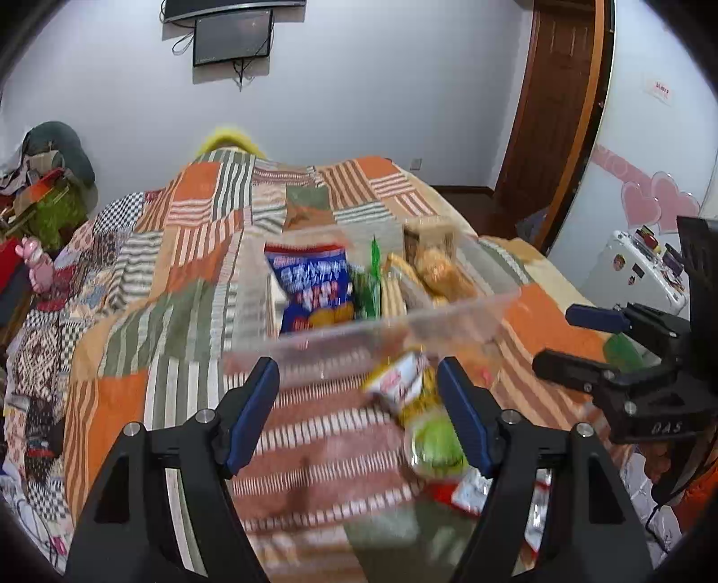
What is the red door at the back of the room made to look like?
The door is brown, not red, and looks like wood.
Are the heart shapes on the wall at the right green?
No, they're pink.
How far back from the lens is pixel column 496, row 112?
1683 millimeters
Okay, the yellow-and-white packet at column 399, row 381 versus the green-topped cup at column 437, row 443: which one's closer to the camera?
the green-topped cup
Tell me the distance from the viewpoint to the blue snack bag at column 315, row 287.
232 millimeters
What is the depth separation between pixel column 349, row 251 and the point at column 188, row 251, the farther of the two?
169 millimeters
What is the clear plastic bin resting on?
A striped, patchwork-patterned cloth
